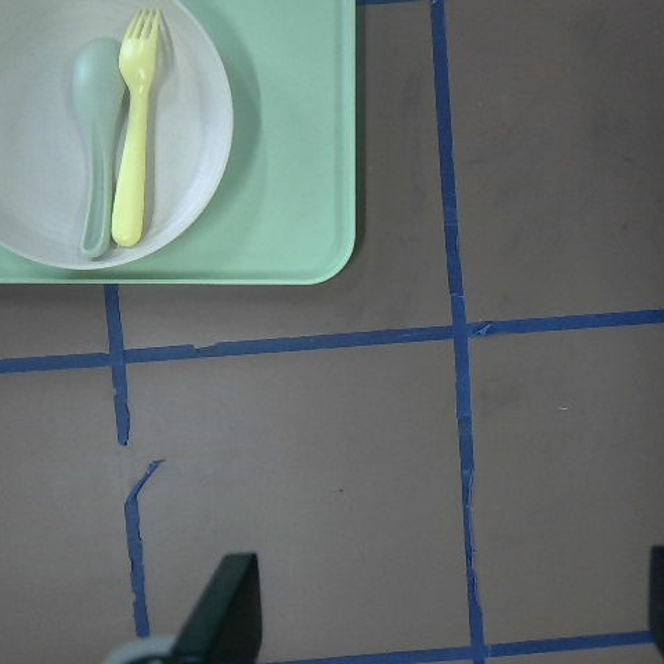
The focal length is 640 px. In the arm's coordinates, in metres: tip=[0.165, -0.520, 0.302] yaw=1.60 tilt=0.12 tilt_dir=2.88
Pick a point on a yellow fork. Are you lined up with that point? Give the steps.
Yellow fork: at (140, 42)
Going straight down, the gripper lands at: (409, 417)
Offset right in the image ≈ -0.177 m
Offset up in the image ≈ 0.259 m
Image right, in the arm's axes = (cos(yaw), sin(yaw)) = (cos(1.60), sin(1.60)) = (-0.029, 1.000)
Image up, in the arm's axes = (-sin(yaw), cos(yaw)) = (-1.000, -0.029)
Move = offset right · image right + offset up · image up = -0.177 · (-0.029, 1.000) + 0.259 · (-1.000, -0.029) = (-0.254, -0.185) m
Goal = tip + move = (0.165, -0.520) + (-0.254, -0.185) = (-0.089, -0.705) m
Length of the move = √((-0.254)² + (-0.185)²) = 0.314 m
Lined up (within 0.02 m)? 0.314 ≥ 0.02, so no
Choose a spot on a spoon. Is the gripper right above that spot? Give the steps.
Spoon: at (100, 89)
Going straight down, the gripper lands at: (409, 417)
Offset right in the image ≈ -0.209 m
Offset up in the image ≈ 0.233 m
Image right, in the arm's axes = (cos(yaw), sin(yaw)) = (cos(1.60), sin(1.60)) = (-0.029, 1.000)
Image up, in the arm's axes = (-sin(yaw), cos(yaw)) = (-1.000, -0.029)
Move = offset right · image right + offset up · image up = -0.209 · (-0.029, 1.000) + 0.233 · (-1.000, -0.029) = (-0.227, -0.216) m
Goal = tip + move = (0.165, -0.520) + (-0.227, -0.216) = (-0.062, -0.736) m
Length of the move = √((-0.227)² + (-0.216)²) = 0.313 m
Lined up (within 0.02 m)? 0.313 ≥ 0.02, so no
